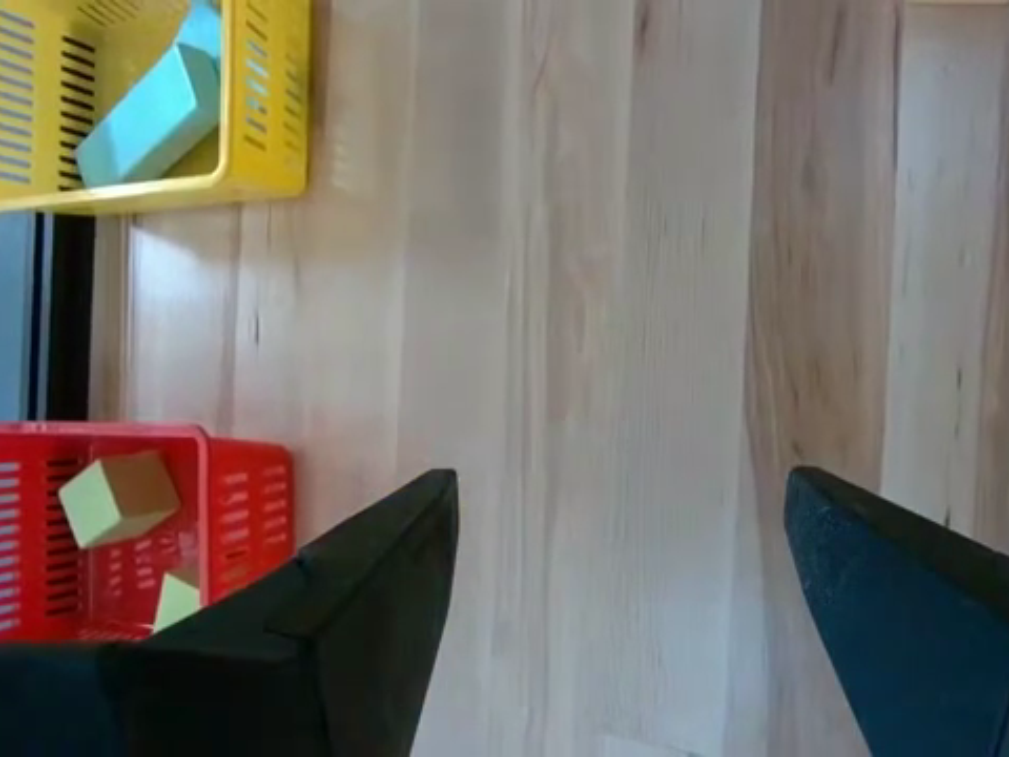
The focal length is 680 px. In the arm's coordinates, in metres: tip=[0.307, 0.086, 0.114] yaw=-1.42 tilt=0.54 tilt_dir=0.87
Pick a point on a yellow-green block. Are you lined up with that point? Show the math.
Yellow-green block: pixel (118, 497)
Spot straight below the gripper: (743, 458)
Error right in the picture ≈ -0.257 m
Error up in the picture ≈ -0.020 m
Picture right, in the arm's axes = (cos(yaw), sin(yaw)) = (cos(-1.42), sin(-1.42)) = (0.150, -0.989)
Picture up, in the arm's axes = (-sin(yaw), cos(yaw)) = (0.989, 0.150)
Move = error right × picture right + error up × picture up = -0.257 × (0.150, -0.989) + (-0.020) × (0.989, 0.150) = (-0.058, 0.251) m
Target = tip + move = (0.307, 0.086) + (-0.058, 0.251) = (0.249, 0.337) m
Length of the move = √((-0.058)² + 0.251²) = 0.258 m
Lined up (within 0.02 m)? 0.258 ≥ 0.02, so no
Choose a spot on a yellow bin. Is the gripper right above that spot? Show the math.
Yellow bin: pixel (53, 55)
Spot straight below the gripper: (743, 458)
Error right in the picture ≈ -0.307 m
Error up in the picture ≈ 0.183 m
Picture right, in the arm's axes = (cos(yaw), sin(yaw)) = (cos(-1.42), sin(-1.42)) = (0.150, -0.989)
Picture up, in the arm's axes = (-sin(yaw), cos(yaw)) = (0.989, 0.150)
Move = error right × picture right + error up × picture up = -0.307 × (0.150, -0.989) + 0.183 × (0.989, 0.150) = (0.135, 0.331) m
Target = tip + move = (0.307, 0.086) + (0.135, 0.331) = (0.442, 0.417) m
Length of the move = √(0.135² + 0.331²) = 0.357 m
Lined up (within 0.02 m)? 0.357 ≥ 0.02, so no
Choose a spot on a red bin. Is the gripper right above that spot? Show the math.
Red bin: pixel (30, 589)
Spot straight below the gripper: (743, 458)
Error right in the picture ≈ -0.320 m
Error up in the picture ≈ -0.066 m
Picture right, in the arm's axes = (cos(yaw), sin(yaw)) = (cos(-1.42), sin(-1.42)) = (0.150, -0.989)
Picture up, in the arm's axes = (-sin(yaw), cos(yaw)) = (0.989, 0.150)
Move = error right × picture right + error up × picture up = -0.320 × (0.150, -0.989) + (-0.066) × (0.989, 0.150) = (-0.113, 0.307) m
Target = tip + move = (0.307, 0.086) + (-0.113, 0.307) = (0.194, 0.393) m
Length of the move = √((-0.113)² + 0.307²) = 0.327 m
Lined up (within 0.02 m)? 0.327 ≥ 0.02, so no
